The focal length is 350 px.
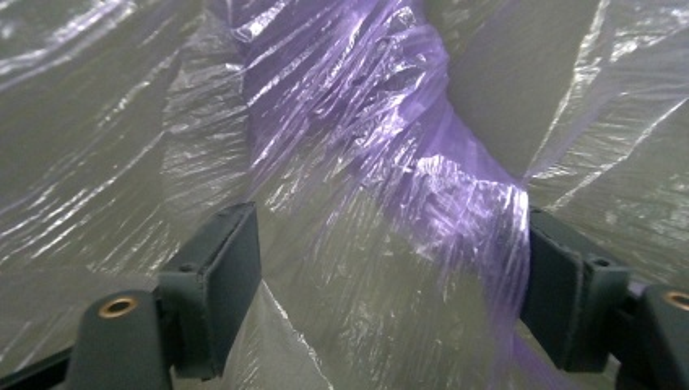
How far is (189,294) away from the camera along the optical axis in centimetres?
6.7

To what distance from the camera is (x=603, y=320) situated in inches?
2.67
